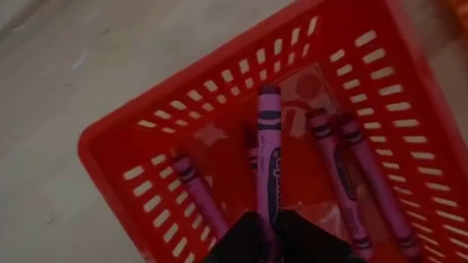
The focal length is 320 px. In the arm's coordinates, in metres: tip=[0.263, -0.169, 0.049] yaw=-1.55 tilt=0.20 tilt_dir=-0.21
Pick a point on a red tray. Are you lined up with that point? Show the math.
Red tray: pixel (155, 138)
Spot straight below the gripper: (259, 189)
Error right in the picture ≈ -0.047 m
Error up in the picture ≈ 0.028 m
Picture right, in the arm's axes = (cos(yaw), sin(yaw)) = (cos(-1.55), sin(-1.55)) = (0.021, -1.000)
Picture up, in the arm's axes = (-sin(yaw), cos(yaw)) = (1.000, 0.021)
Move = error right · picture right + error up · picture up = -0.047 · (0.021, -1.000) + 0.028 · (1.000, 0.021) = (0.027, 0.048) m
Target = tip + move = (0.263, -0.169) + (0.027, 0.048) = (0.290, -0.121) m
Distance to move = √(0.027² + 0.048²) = 0.055 m
Lined up (within 0.02 m)? 0.055 ≥ 0.02, so no
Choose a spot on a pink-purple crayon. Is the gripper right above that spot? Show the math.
Pink-purple crayon: pixel (267, 147)
Spot straight below the gripper: (259, 189)
Error right in the picture ≈ -0.003 m
Error up in the picture ≈ 0.027 m
Picture right, in the arm's axes = (cos(yaw), sin(yaw)) = (cos(-1.55), sin(-1.55)) = (0.021, -1.000)
Picture up, in the arm's axes = (-sin(yaw), cos(yaw)) = (1.000, 0.021)
Move = error right · picture right + error up · picture up = -0.003 · (0.021, -1.000) + 0.027 · (1.000, 0.021) = (0.027, 0.004) m
Target = tip + move = (0.263, -0.169) + (0.027, 0.004) = (0.290, -0.165) m
Distance to move = √(0.027² + 0.004²) = 0.027 m
Lined up (within 0.02 m)? 0.027 ≥ 0.02, so no
